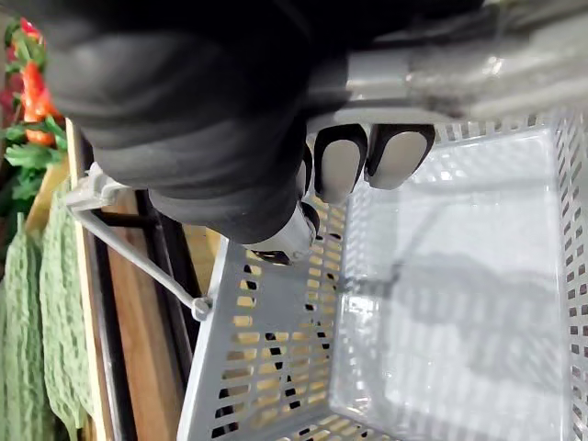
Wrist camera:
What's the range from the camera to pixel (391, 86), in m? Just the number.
0.064
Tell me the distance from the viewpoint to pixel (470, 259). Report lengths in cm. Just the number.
26.7
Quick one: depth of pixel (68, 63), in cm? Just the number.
4.4
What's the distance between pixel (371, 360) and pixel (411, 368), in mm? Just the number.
39
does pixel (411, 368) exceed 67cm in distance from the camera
No.
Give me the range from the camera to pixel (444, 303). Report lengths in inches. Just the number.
10.8
